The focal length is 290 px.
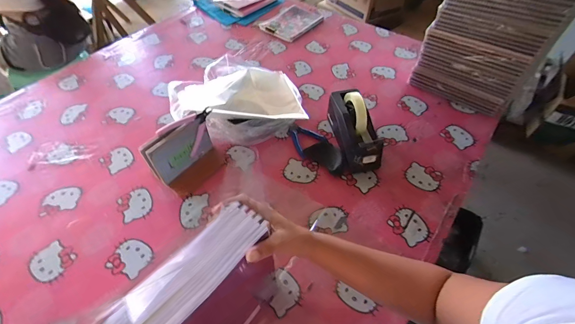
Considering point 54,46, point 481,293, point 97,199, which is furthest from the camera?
point 54,46

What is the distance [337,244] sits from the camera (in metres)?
0.407

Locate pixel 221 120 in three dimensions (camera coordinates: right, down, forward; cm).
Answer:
(-17.0, -10.7, 76.0)

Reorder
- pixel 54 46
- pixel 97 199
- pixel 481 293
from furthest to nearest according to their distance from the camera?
pixel 54 46 > pixel 97 199 > pixel 481 293

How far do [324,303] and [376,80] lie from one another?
67.8 cm

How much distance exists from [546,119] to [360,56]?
50.81 inches

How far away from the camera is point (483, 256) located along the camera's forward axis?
4.613 ft

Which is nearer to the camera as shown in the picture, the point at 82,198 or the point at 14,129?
the point at 82,198

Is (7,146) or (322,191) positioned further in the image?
(7,146)

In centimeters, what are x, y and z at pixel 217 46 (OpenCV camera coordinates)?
(-25.1, -41.4, 105.2)

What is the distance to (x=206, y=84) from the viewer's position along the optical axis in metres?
0.851

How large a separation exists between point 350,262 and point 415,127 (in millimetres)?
538

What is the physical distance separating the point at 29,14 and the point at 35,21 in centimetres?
3.1

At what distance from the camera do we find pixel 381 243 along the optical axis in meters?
0.608

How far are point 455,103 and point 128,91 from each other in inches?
38.37

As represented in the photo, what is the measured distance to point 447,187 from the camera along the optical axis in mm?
680

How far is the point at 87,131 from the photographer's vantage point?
797mm

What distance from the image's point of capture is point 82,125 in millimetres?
811

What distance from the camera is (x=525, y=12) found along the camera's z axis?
2.055 ft

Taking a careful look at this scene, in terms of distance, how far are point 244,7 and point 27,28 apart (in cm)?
93.3

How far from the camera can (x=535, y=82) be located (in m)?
2.084

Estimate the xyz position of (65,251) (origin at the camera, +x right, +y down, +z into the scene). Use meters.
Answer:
(-0.450, 0.180, 0.597)

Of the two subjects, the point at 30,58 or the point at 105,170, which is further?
the point at 30,58
